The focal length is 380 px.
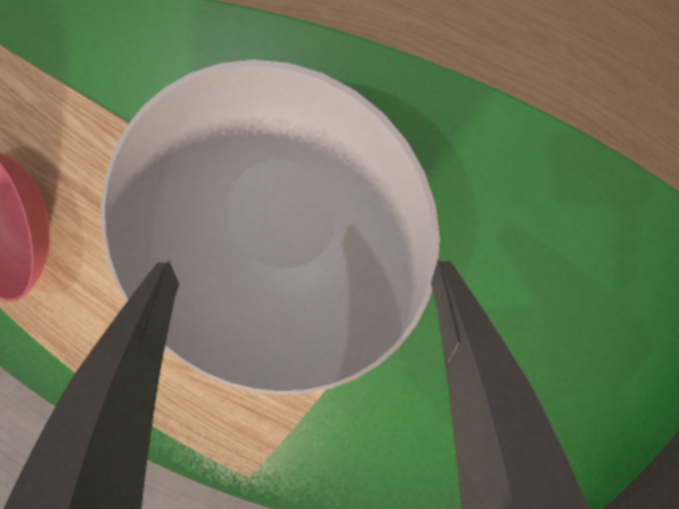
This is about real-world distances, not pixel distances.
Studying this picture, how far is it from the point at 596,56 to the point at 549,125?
1.049m

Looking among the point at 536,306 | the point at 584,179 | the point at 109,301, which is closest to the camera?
the point at 584,179

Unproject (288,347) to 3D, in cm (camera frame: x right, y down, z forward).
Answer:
(-3.4, 6.4, 25.4)

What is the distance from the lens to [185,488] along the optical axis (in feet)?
1.899

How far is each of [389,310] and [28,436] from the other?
738 millimetres

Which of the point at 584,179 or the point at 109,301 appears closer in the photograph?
the point at 584,179

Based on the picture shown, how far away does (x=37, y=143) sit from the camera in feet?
0.846

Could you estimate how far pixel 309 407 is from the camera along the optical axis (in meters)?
0.326

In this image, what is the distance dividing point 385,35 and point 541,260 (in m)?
0.903

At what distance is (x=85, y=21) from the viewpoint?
21.8 centimetres

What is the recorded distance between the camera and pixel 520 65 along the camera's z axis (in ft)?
3.022

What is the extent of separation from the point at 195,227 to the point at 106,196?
75 millimetres

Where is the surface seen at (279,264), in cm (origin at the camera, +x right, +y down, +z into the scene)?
(-4.3, 0.7, 27.2)

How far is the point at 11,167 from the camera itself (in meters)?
0.221

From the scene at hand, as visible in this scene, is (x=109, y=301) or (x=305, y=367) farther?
(x=109, y=301)

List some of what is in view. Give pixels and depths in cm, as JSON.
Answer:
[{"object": "bowl", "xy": [273, 224], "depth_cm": 26.2}]

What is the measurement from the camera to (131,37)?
0.223 m

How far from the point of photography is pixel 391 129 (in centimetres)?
16.6
